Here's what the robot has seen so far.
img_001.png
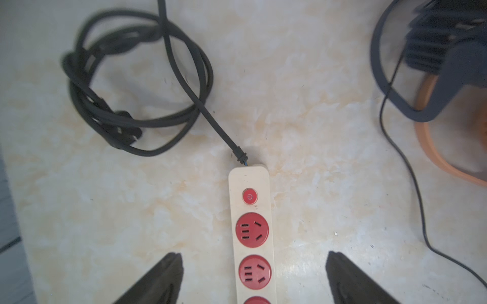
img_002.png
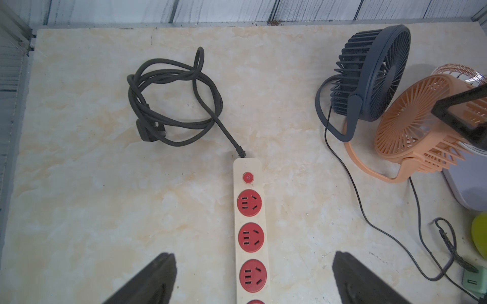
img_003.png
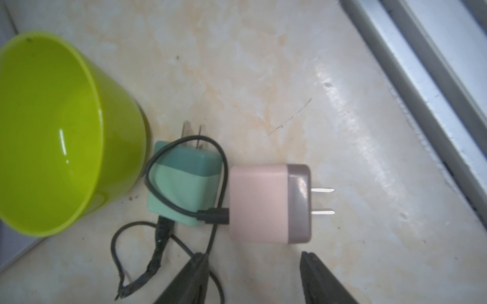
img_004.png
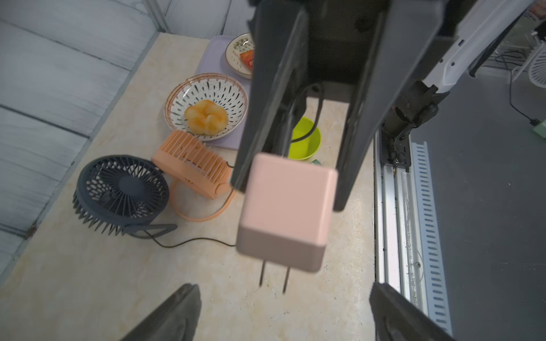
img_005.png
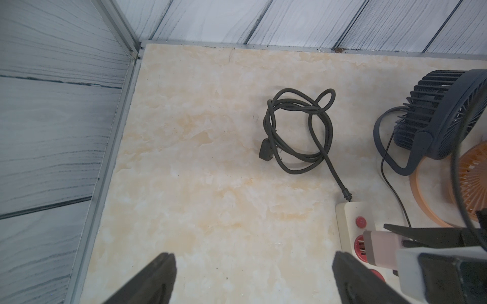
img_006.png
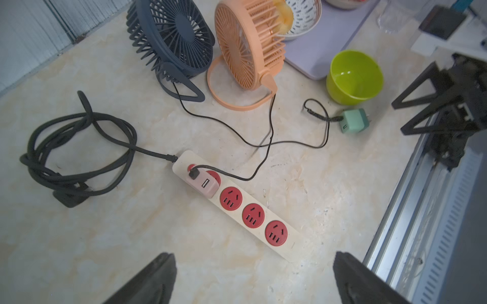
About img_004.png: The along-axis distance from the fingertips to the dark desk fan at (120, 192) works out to 0.21 meters.
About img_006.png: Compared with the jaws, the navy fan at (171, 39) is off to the left.
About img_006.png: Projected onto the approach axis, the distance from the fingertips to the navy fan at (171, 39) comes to 0.25 meters.
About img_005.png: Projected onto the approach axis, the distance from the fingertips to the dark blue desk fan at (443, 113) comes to 0.17 meters.
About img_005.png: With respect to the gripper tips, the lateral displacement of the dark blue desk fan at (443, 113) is 0.26 meters to the right.
